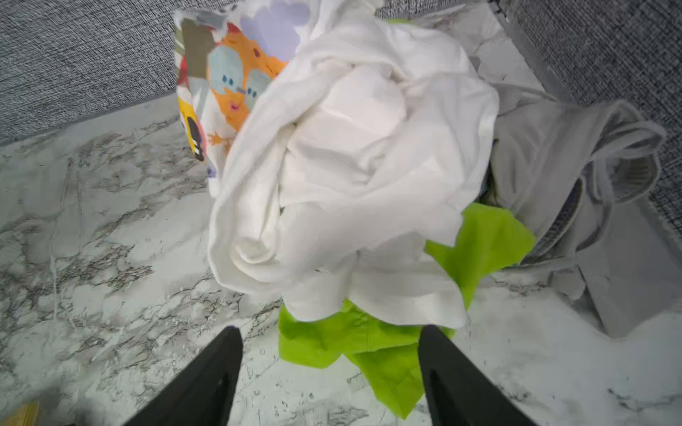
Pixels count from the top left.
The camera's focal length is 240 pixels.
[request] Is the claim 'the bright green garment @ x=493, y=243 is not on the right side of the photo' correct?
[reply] No
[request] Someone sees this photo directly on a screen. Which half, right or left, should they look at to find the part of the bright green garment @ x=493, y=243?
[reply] Right
